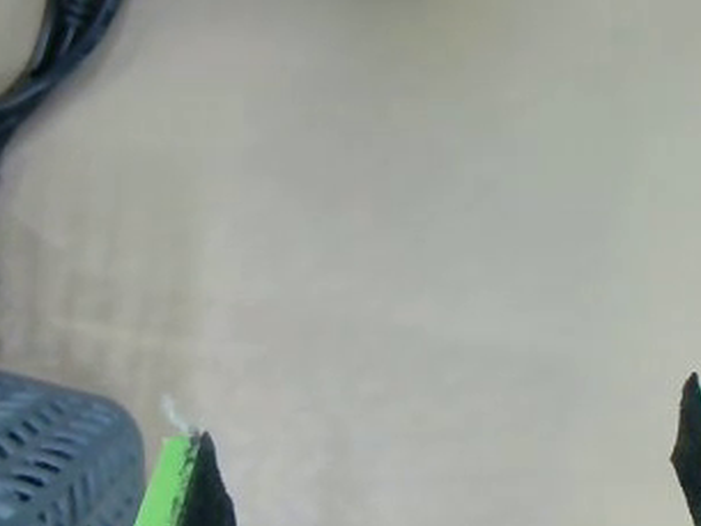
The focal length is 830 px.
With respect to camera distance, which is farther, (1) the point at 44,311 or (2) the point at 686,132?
(1) the point at 44,311

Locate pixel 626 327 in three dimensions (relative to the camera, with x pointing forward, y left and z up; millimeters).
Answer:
(289, -99, -24)

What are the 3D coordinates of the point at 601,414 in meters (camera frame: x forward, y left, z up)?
(0.295, -0.091, -0.057)

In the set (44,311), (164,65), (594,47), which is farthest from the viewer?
(44,311)

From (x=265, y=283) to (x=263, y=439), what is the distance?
6.1cm

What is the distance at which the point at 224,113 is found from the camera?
11.63 inches

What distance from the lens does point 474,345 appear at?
29.7cm

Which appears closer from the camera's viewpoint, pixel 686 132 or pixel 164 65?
pixel 686 132

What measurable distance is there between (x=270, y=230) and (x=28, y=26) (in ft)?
0.412

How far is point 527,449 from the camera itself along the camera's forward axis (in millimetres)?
301

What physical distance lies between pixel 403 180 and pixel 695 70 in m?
0.111

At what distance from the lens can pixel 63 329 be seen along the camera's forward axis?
319mm

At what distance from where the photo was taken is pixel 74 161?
1.006 ft

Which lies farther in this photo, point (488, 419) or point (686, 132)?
point (488, 419)

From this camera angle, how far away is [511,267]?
11.45 inches

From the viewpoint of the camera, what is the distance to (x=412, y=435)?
12.05 inches

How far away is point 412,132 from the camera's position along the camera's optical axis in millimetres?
287

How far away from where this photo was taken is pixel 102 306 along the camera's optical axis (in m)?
0.314

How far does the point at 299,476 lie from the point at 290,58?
0.156 metres

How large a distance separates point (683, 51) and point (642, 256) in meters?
0.075

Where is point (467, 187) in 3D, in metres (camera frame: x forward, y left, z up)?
(0.288, -0.041, 0.026)

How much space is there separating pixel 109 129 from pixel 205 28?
0.172ft

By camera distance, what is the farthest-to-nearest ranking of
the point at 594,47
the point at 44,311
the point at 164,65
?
the point at 44,311
the point at 164,65
the point at 594,47
